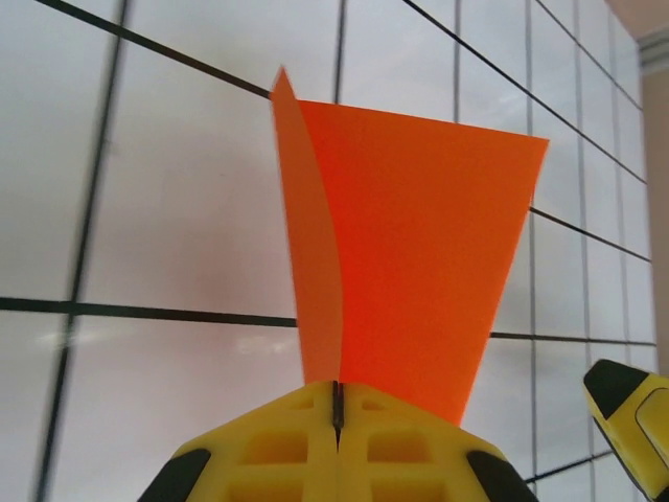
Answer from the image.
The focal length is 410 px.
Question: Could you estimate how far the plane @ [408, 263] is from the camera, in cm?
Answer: approximately 11.7 cm

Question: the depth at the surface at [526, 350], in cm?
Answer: approximately 30.3 cm

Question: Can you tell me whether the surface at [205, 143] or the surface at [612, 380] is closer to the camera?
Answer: the surface at [205, 143]

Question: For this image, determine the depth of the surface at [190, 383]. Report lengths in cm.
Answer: approximately 15.3 cm

